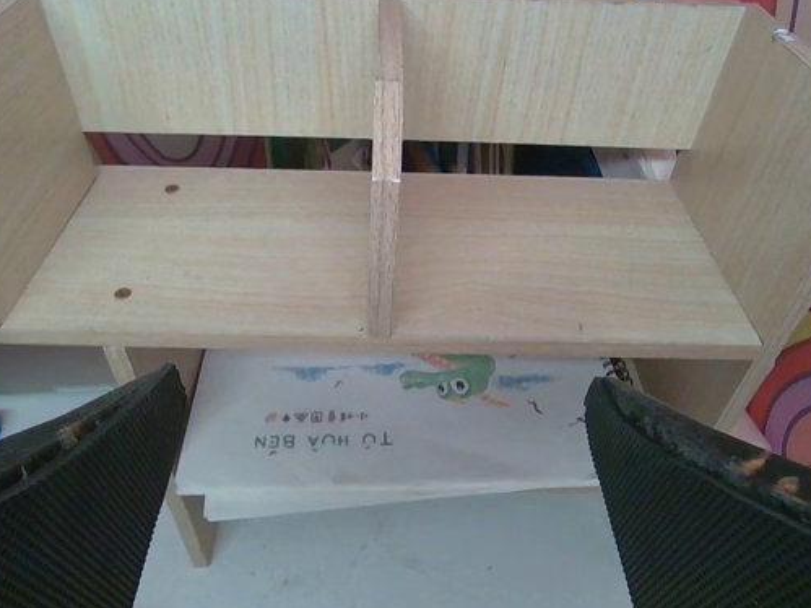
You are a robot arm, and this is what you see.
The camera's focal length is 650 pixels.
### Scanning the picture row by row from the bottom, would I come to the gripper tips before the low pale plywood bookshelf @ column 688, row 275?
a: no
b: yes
b

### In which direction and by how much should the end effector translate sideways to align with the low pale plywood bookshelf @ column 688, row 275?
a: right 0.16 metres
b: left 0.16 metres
a

